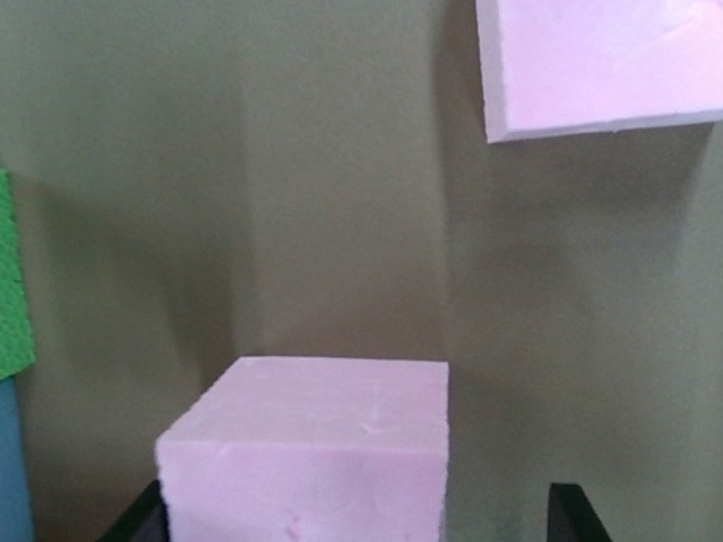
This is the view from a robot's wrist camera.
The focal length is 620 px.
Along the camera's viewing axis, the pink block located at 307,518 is 13 cm out.
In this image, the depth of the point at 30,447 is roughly 20 cm.
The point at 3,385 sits 20 cm from the camera.
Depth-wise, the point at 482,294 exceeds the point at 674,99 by 7 cm.
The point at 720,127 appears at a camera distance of 16 cm.
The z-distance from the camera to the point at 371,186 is 17 cm.
